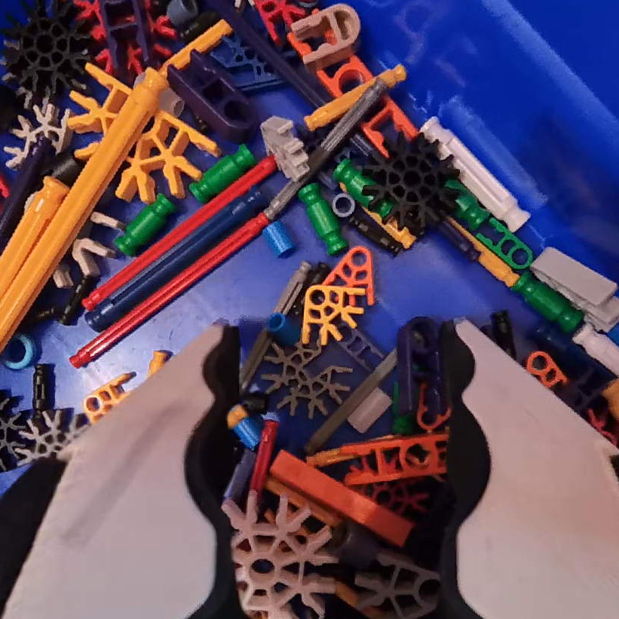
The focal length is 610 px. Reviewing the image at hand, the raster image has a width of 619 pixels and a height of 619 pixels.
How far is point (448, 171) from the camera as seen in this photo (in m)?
0.146

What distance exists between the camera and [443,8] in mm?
118

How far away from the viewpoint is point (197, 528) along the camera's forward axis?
7.8 cm

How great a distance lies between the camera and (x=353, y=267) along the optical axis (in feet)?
0.497

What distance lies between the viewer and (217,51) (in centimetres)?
16.2

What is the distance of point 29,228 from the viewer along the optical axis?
0.506 feet

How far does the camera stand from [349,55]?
0.151 metres

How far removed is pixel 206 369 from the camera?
4.50 inches
